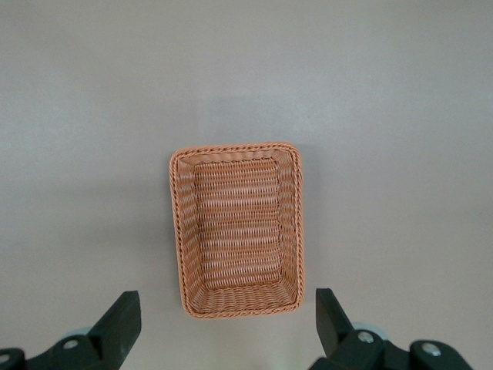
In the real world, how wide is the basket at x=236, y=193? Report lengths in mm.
242 mm.
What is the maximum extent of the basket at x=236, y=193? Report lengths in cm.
33.9 cm.
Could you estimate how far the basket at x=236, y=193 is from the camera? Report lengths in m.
0.617 m.
